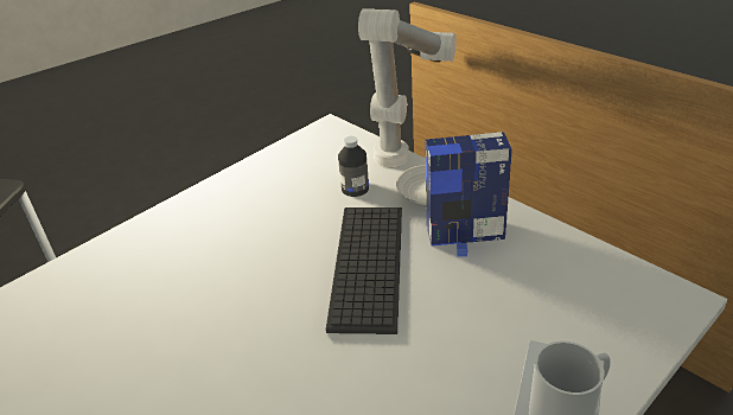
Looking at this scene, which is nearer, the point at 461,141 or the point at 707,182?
the point at 461,141

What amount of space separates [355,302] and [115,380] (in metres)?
0.446

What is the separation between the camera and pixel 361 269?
4.232 ft

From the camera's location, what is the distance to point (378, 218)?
1416 millimetres

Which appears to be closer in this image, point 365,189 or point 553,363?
point 553,363

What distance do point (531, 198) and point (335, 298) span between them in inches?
35.72

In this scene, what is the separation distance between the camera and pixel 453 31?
182.9 cm

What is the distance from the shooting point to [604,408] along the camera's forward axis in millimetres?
1034

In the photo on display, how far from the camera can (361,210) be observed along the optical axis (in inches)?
56.73

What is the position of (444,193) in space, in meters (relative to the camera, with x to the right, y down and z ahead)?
(0.153, -0.027, 1.276)

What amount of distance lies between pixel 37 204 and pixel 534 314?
2.226m

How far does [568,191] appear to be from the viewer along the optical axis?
5.947 feet

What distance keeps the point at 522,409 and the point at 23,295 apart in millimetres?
1014

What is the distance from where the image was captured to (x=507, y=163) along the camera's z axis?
4.073 feet

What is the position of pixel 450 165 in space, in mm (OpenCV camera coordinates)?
(159, -81, 1235)

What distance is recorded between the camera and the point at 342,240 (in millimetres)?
1370
